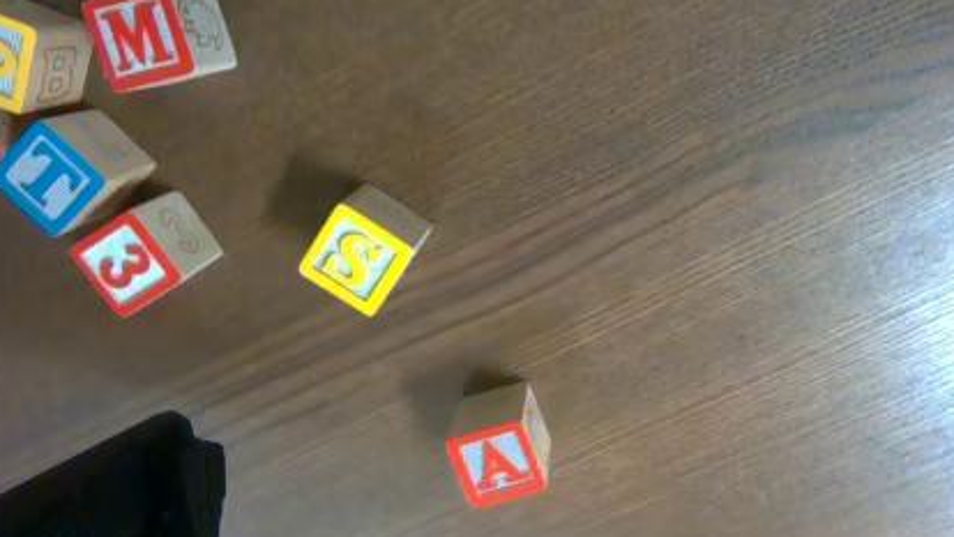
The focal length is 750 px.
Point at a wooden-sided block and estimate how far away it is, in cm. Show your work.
Location: (74, 162)
Edges: (27, 213), (115, 125)
Apparent span = √((115 - 27)² + (213 - 125)²) = 124 px
True span ≈ 4.1 cm
Depth = focal length · true span / apparent span = 750 · 4.1 / 124 = 24.8 cm
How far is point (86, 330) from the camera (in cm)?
29.9
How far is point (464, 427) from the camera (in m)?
0.280
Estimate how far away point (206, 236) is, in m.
0.285
